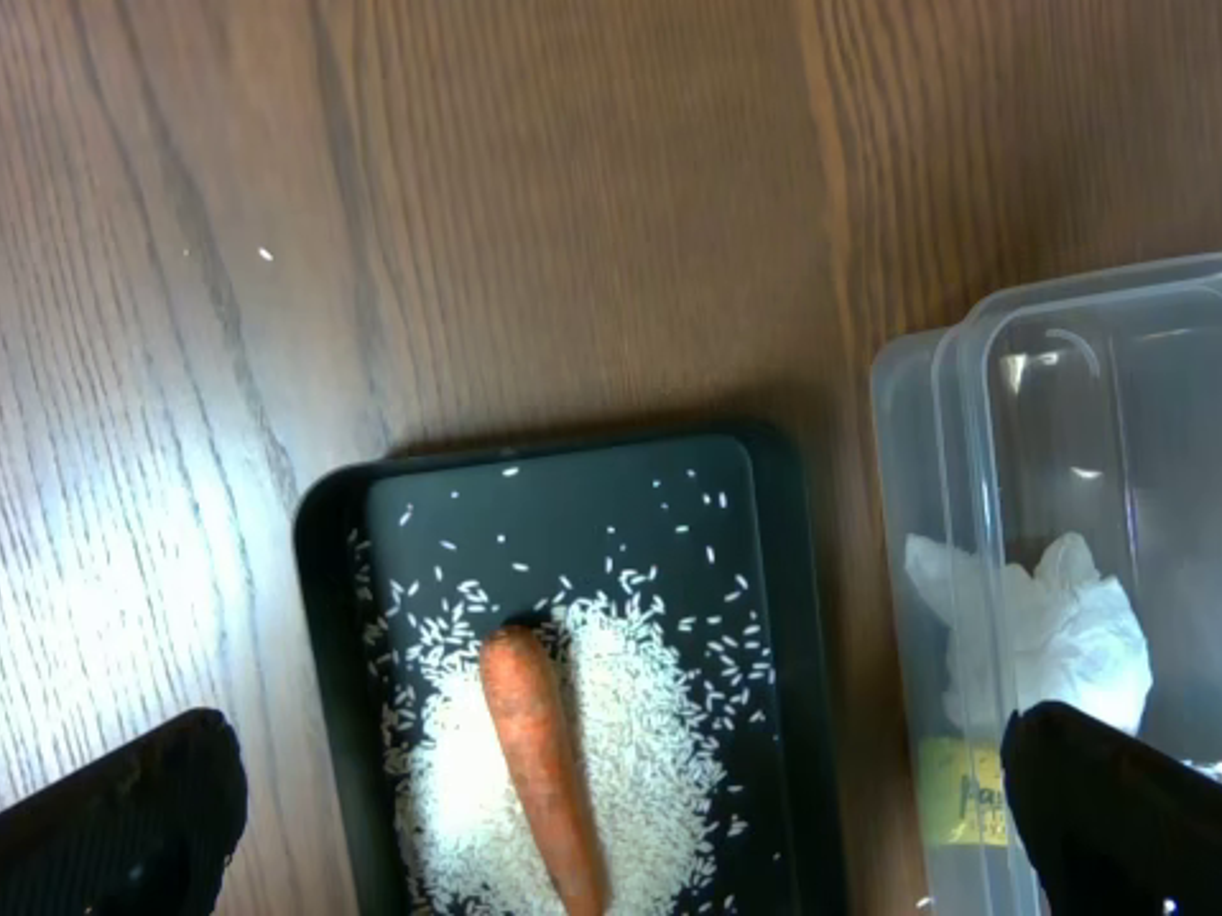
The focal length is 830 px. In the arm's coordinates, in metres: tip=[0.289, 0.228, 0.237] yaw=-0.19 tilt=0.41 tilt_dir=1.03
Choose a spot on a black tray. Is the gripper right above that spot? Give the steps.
Black tray: pixel (575, 491)
Spot straight below the gripper: (528, 495)
Error right in the picture ≈ 0.018 m
Error up in the picture ≈ 0.001 m
Picture right, in the arm's axes = (cos(yaw), sin(yaw)) = (cos(-0.19), sin(-0.19)) = (0.982, -0.189)
Picture up, in the arm's axes = (-sin(yaw), cos(yaw)) = (0.189, 0.982)
Move = error right × picture right + error up × picture up = 0.018 × (0.982, -0.189) + 0.001 × (0.189, 0.982) = (0.018, -0.002) m
Goal = tip + move = (0.289, 0.228) + (0.018, -0.002) = (0.307, 0.226) m
Distance to move = √(0.018² + (-0.002)²) = 0.018 m
Lined up (within 0.02 m)? 0.018 < 0.02, so yes
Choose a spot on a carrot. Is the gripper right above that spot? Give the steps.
Carrot: pixel (519, 682)
Spot straight below the gripper: (528, 495)
Error right in the picture ≈ -0.005 m
Error up in the picture ≈ -0.069 m
Picture right, in the arm's axes = (cos(yaw), sin(yaw)) = (cos(-0.19), sin(-0.19)) = (0.982, -0.189)
Picture up, in the arm's axes = (-sin(yaw), cos(yaw)) = (0.189, 0.982)
Move = error right × picture right + error up × picture up = -0.005 × (0.982, -0.189) + (-0.069) × (0.189, 0.982) = (-0.018, -0.067) m
Goal = tip + move = (0.289, 0.228) + (-0.018, -0.067) = (0.271, 0.161) m
Distance to move = √((-0.018)² + (-0.067)²) = 0.069 m
Lined up (within 0.02 m)? 0.069 ≥ 0.02, so no
